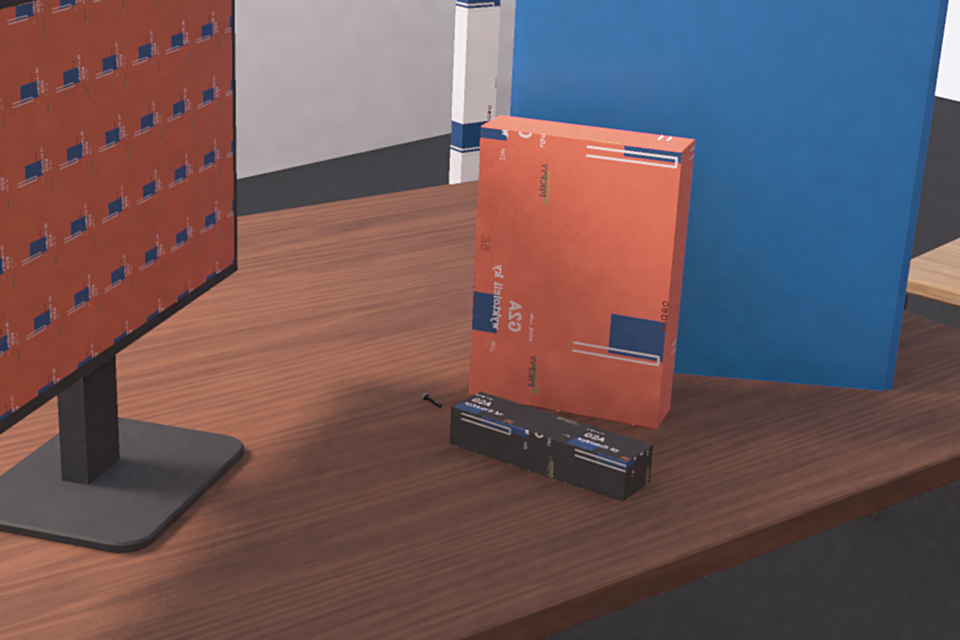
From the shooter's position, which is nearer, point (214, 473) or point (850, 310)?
point (214, 473)

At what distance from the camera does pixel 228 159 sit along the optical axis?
1462 mm

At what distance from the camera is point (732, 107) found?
1.525 metres

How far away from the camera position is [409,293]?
1.830 metres

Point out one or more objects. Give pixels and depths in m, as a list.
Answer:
- box (579, 267): 1.463 m

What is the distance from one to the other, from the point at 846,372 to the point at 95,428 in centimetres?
77.1

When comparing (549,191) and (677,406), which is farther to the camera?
(677,406)

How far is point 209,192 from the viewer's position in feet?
4.696

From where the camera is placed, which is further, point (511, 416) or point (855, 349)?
point (855, 349)

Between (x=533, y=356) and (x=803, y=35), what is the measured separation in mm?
407

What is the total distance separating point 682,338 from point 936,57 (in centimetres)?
37.8

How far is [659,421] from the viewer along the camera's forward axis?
1.494 meters

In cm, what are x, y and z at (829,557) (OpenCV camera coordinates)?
(59.5, 40.5, 262.1)

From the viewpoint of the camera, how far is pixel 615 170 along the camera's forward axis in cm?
142.0

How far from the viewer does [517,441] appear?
4.552 feet

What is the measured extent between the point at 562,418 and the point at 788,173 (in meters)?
0.359

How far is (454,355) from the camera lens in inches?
64.86

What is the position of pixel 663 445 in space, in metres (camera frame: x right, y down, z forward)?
(0.173, 0.119, 1.453)
